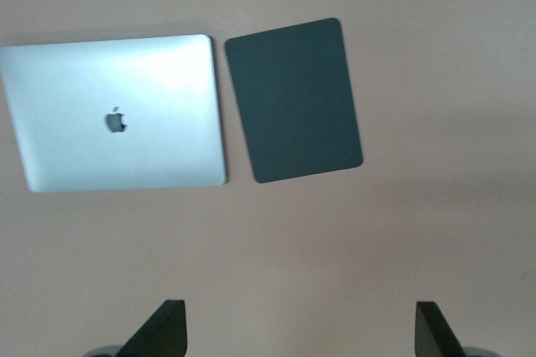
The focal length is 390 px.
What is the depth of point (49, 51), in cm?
53.9
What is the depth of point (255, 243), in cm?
60.1
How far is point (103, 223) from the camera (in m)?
0.601
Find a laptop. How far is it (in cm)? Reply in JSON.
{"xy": [113, 115], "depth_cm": 55.5}
